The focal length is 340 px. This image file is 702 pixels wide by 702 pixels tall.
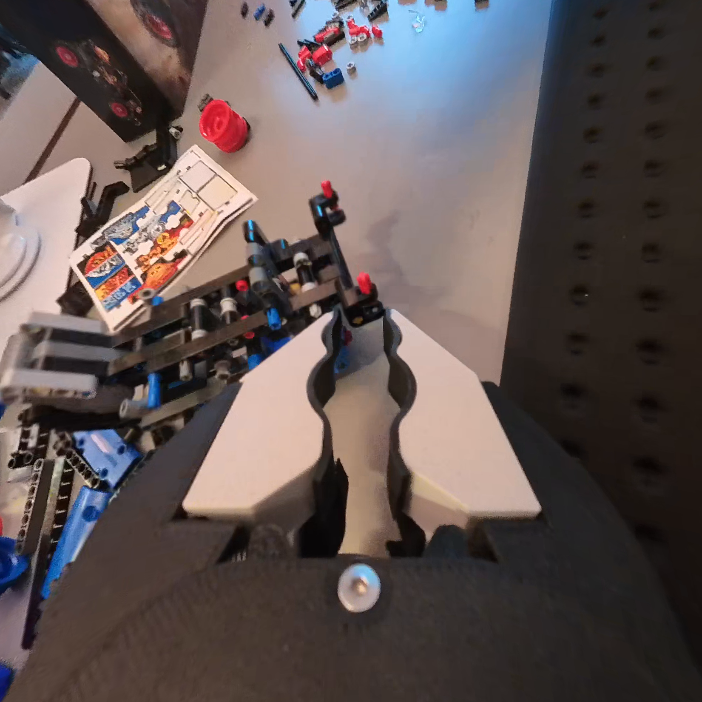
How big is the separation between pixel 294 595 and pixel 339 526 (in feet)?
0.394

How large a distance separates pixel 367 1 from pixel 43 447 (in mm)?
430

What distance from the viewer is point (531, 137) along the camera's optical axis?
19.4 centimetres

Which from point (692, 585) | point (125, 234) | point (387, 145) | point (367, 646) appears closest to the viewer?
point (367, 646)

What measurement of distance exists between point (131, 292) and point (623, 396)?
30.7cm

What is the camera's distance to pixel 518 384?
5.52 inches

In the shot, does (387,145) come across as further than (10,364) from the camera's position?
Yes

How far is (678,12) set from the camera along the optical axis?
16.5 centimetres

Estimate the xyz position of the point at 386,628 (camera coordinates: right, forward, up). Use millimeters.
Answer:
(5, 45, -37)

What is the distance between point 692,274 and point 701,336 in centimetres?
2.6

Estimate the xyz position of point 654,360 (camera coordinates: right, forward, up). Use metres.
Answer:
(0.112, 0.122, -0.004)

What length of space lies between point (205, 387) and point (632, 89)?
251 mm

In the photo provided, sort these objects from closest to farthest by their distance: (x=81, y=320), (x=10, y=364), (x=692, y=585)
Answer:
(x=692, y=585) → (x=10, y=364) → (x=81, y=320)

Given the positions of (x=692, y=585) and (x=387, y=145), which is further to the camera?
(x=387, y=145)

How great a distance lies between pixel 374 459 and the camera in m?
0.166

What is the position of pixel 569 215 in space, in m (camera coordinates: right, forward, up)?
(0.100, 0.152, 0.062)

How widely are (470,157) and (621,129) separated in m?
0.075

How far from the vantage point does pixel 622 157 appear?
5.95 inches

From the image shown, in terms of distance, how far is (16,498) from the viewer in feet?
0.781

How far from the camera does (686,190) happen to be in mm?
137

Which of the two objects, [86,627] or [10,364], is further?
[10,364]

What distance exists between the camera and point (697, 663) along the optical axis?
0.095 m

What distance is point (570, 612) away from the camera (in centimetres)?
4.6
